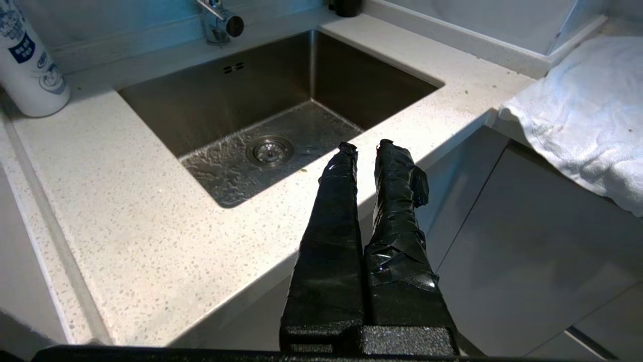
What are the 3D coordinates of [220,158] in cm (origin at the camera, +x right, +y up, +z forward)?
(-24.4, 7.3, 77.9)

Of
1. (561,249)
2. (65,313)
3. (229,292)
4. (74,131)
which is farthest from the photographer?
(561,249)

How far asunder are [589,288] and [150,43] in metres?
1.018

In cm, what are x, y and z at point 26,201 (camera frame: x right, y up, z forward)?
(-31.9, -1.3, 34.8)

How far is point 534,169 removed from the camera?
23.62 inches

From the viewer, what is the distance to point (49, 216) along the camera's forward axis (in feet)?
1.185

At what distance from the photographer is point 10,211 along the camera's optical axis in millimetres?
308

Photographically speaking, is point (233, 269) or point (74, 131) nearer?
point (233, 269)

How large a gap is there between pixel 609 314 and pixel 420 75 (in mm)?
600

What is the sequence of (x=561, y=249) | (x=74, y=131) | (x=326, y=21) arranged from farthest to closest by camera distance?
(x=326, y=21) → (x=561, y=249) → (x=74, y=131)

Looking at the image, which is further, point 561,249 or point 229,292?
point 561,249

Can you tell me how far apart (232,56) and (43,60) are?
1.097 ft

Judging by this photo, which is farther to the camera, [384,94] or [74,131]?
[384,94]

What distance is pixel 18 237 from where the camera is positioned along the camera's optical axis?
0.285 metres

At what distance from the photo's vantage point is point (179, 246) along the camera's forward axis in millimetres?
357

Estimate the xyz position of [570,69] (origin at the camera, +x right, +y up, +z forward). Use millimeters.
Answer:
(521, 251, 674)

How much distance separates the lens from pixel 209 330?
0.320 m

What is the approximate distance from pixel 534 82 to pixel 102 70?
856mm

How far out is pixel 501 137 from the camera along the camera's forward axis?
24.39 inches

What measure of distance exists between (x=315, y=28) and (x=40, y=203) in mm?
696

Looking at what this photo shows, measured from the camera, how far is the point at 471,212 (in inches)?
30.01

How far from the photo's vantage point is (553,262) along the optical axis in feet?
2.176

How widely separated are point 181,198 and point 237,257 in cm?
11.9
